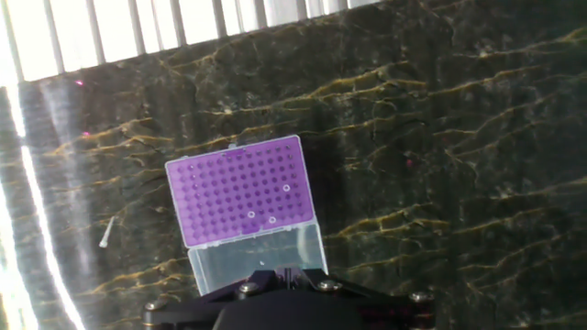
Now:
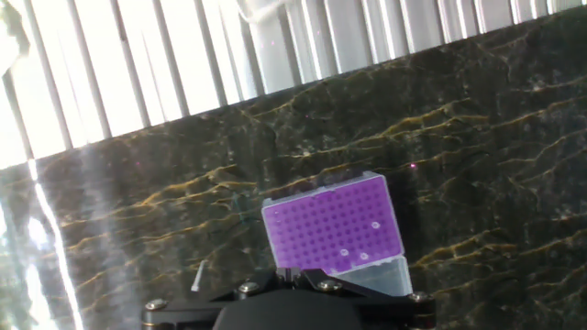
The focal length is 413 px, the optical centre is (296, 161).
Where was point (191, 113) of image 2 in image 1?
[107, 60]
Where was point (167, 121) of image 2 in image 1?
[82, 68]
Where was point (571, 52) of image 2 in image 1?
[525, 16]
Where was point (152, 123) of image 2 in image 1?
[67, 69]
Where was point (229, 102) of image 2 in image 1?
[148, 51]
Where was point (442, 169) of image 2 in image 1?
[372, 136]
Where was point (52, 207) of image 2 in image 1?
out of view
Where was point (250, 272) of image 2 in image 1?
[165, 232]
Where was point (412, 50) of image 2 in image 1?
[348, 6]
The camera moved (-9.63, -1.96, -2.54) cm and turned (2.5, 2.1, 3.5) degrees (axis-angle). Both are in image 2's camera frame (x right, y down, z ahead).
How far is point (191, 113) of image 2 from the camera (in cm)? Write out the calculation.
Same point in image 1: (107, 60)
Lens distortion: small
With the camera's turn undone = (107, 60) rotated by (-2.5, -2.1, -3.5) degrees = (85, 90)
Parallax in x = 85 - 191 = -106 px
Pixels from centre = 85 - 296 = -211 px
Depth = (focal length * move right - pixels from centre * move ahead) / parallax = (413 * (-9.63) - (-211) * (-2.54)) / (-106) = (-3977.19 - 535.94) / (-106) = -4513.13 / (-106) = 42.6 cm
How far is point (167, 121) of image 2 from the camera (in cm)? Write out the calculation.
Same point in image 1: (82, 68)
Lens distortion: small
With the camera's turn undone = (82, 68) rotated by (-2.5, -2.1, -3.5) degrees = (59, 99)
Parallax in x = 59 - 167 = -108 px
Pixels from centre = 59 - 296 = -237 px
Depth = (focal length * move right - pixels from centre * move ahead) / parallax = (413 * (-9.63) - (-237) * (-2.54)) / (-108) = (-3977.19 - 601.98) / (-108) = -4579.17 / (-108) = 42.4 cm
